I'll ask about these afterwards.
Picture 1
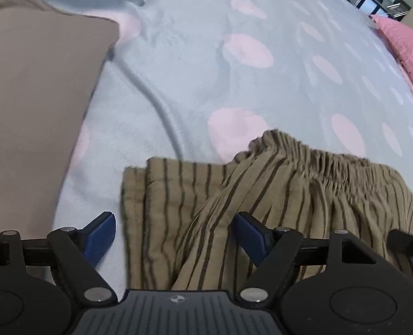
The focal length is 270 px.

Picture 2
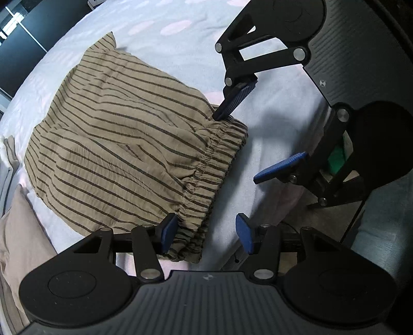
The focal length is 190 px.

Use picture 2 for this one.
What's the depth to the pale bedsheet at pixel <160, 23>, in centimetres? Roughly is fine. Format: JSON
{"value_cm": 36}
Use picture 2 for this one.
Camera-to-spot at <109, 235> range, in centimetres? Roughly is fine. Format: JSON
{"value_cm": 8}
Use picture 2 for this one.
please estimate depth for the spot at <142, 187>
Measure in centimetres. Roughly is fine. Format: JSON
{"value_cm": 17}
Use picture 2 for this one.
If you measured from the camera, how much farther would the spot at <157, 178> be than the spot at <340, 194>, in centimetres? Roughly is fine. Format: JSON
{"value_cm": 8}
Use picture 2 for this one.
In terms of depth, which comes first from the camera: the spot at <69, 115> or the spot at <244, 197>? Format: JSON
{"value": "spot at <244, 197>"}
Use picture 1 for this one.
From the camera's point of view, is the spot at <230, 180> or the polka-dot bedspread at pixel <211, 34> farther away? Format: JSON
{"value": "polka-dot bedspread at pixel <211, 34>"}
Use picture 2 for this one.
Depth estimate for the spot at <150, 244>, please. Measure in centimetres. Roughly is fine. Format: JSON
{"value_cm": 8}
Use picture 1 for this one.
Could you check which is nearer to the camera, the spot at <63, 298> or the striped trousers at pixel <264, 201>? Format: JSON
{"value": "spot at <63, 298>"}
